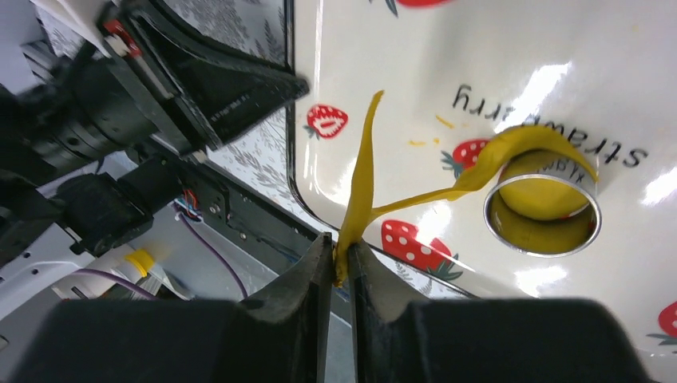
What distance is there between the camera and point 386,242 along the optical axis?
33.8 cm

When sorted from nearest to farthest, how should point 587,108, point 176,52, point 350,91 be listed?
1. point 587,108
2. point 176,52
3. point 350,91

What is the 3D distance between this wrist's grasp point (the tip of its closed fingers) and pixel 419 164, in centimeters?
13.7

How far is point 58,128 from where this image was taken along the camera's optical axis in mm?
211

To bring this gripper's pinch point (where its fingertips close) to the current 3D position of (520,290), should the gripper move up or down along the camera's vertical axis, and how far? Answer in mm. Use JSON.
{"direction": "down", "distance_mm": 62}

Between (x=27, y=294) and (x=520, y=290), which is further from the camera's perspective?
(x=27, y=294)

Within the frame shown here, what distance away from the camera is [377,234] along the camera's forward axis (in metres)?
0.339

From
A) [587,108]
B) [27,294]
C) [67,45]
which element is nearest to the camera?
[587,108]

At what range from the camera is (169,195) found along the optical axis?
18.08 inches

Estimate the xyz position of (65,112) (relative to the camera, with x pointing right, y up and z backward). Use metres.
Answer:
(-0.169, 0.051, -0.209)

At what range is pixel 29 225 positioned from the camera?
0.231 m

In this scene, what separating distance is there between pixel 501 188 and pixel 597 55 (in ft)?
0.306

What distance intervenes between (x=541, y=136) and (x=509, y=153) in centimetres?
2.0

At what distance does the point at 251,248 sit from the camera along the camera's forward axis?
49.5 cm

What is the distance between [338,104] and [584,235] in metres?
0.186

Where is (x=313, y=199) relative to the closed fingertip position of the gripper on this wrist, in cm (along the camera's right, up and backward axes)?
(-2.8, 1.5, -20.7)

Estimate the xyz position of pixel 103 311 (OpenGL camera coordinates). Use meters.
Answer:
(-0.023, -0.011, -0.033)

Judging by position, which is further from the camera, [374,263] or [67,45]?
[67,45]

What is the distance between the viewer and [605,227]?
0.719ft

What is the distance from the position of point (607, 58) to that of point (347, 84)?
15.6 cm

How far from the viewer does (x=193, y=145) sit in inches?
9.27

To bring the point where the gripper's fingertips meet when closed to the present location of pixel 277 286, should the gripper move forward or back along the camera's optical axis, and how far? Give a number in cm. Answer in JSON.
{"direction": "back", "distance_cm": 6.3}

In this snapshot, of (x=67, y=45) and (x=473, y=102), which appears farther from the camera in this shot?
(x=67, y=45)

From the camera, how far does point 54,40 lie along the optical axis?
0.451 m

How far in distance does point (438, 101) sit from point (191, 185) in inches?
14.38

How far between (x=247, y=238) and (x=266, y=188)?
124mm

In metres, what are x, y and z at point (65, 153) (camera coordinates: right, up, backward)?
(-0.178, 0.027, -0.220)
